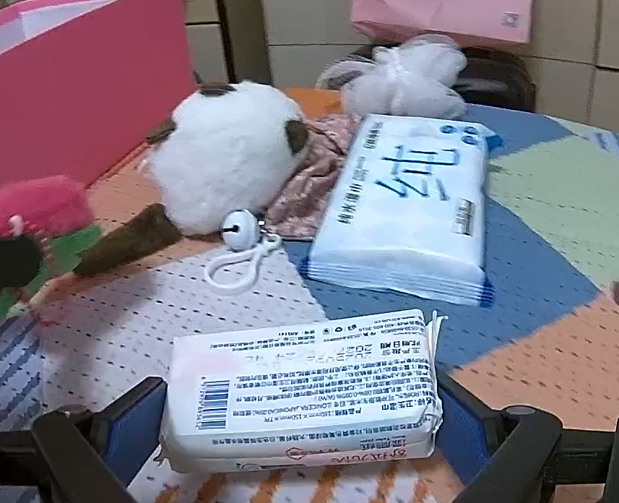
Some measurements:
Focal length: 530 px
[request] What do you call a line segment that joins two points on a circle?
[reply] A chord
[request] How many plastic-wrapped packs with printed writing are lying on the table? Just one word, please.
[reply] Two
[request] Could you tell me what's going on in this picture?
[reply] A gripper is at a table covered with a colourful patterned cloth, with wrapped packs, a fluffy plush toy and a bell with a clip on it.
[request] distance the patterned cloth at 310,179 and the small white tissue pack at 303,389
Answer in a sentence.
[reply] The direct distance between the patterned cloth at 310,179 and the small white tissue pack at 303,389 works out to 157 mm.
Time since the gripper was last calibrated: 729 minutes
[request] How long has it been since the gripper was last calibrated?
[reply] It has been 729 minutes since the gripper was last calibrated.
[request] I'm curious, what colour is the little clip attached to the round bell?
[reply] White
